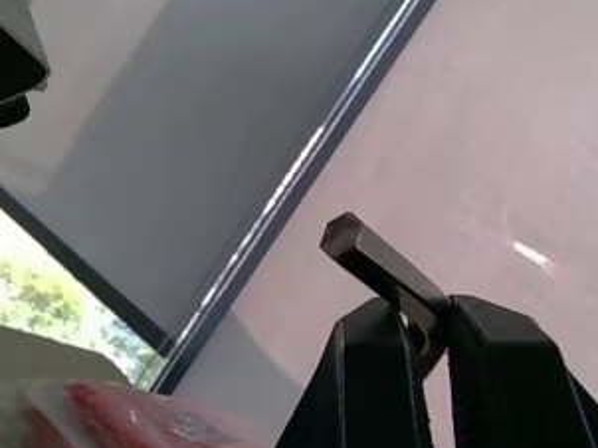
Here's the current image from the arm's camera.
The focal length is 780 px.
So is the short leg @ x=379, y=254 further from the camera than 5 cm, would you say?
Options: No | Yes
Yes
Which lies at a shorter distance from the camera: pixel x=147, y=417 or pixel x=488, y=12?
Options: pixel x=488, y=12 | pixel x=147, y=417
pixel x=147, y=417
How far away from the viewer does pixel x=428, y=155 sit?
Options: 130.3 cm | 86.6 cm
86.6 cm
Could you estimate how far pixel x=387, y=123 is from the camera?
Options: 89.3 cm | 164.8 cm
89.3 cm
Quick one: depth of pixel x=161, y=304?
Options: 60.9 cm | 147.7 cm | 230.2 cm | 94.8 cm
94.8 cm
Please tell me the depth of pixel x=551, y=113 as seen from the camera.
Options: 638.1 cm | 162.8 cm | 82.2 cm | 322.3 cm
82.2 cm
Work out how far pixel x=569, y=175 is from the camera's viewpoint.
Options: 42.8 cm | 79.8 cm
79.8 cm
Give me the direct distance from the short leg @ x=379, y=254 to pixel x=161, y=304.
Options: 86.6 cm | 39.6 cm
86.6 cm
